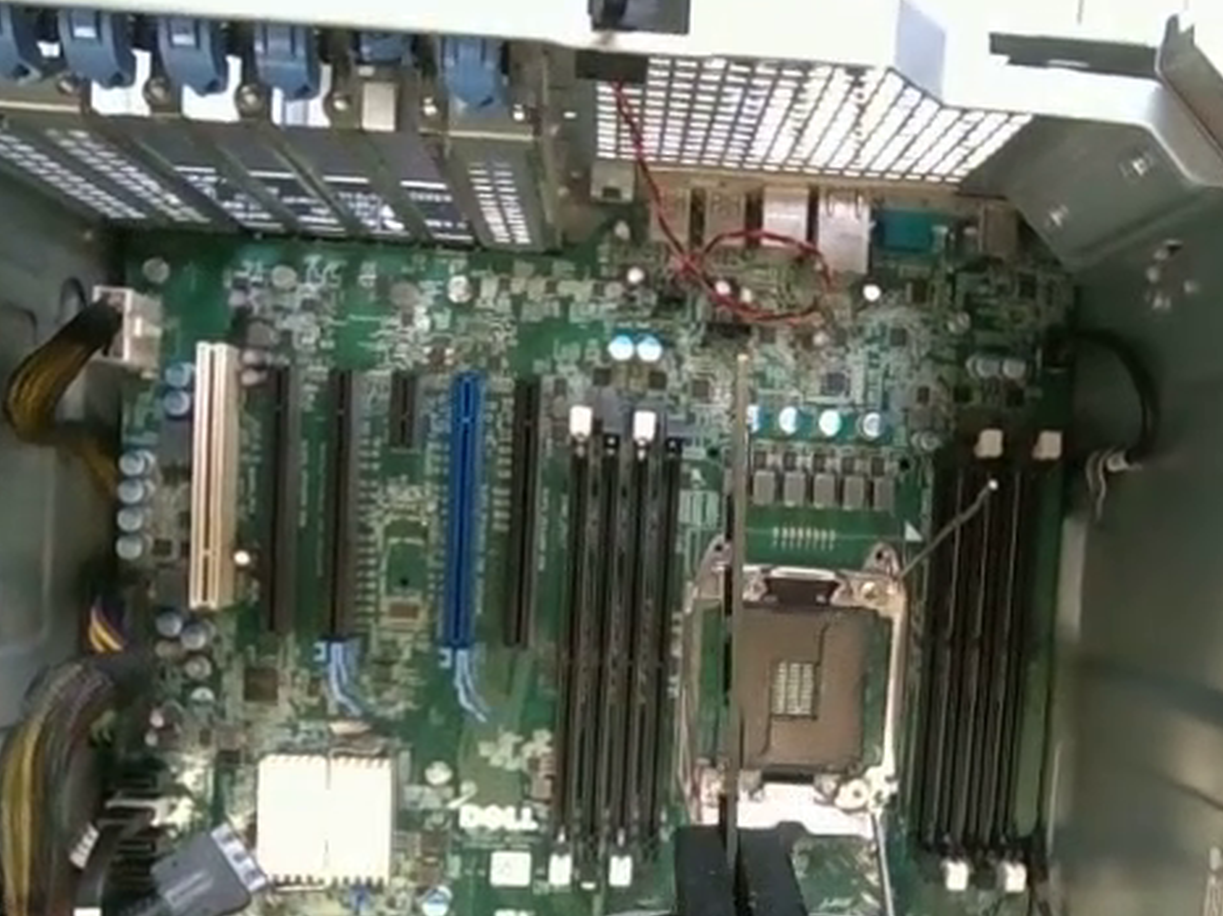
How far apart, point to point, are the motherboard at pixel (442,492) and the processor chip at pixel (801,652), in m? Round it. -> 0.14m
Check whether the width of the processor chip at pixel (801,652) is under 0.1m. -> Yes
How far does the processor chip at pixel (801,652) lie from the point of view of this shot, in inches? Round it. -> 14in
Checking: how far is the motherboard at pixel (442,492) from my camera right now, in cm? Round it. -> 35cm
